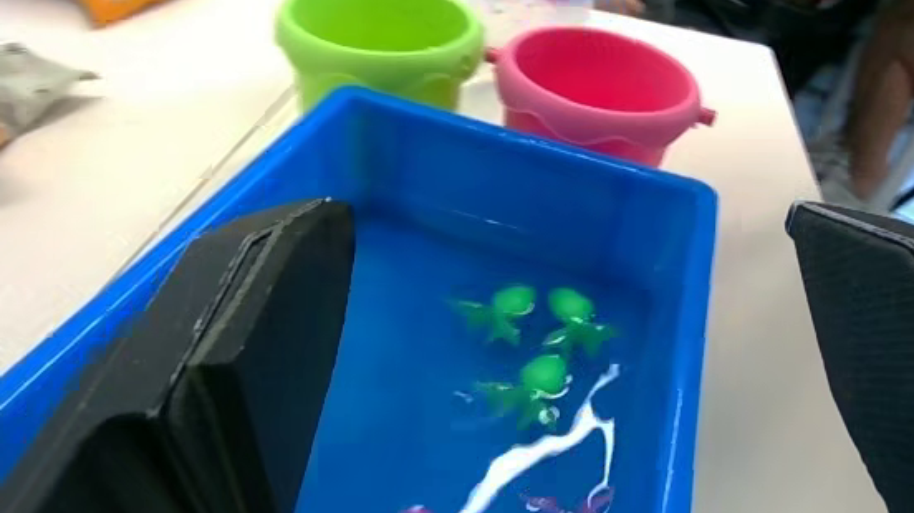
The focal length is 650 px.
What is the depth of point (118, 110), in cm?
43.0
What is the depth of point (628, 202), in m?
0.316
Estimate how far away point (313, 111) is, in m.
0.309
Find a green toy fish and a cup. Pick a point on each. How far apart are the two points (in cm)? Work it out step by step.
Green toy fish: pixel (514, 303), depth ≈ 31.6 cm
Cup: pixel (388, 35), depth ≈ 42.5 cm
Gap across the image ≈ 18.7 cm
Depth gap = 42.5 − 31.6 = 10.9 cm
Total distance = √(gap across the image² + depth gap²) = √(18.7² + 10.9²) = 21.6 cm
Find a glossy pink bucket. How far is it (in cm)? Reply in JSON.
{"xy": [601, 91], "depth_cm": 41.8}
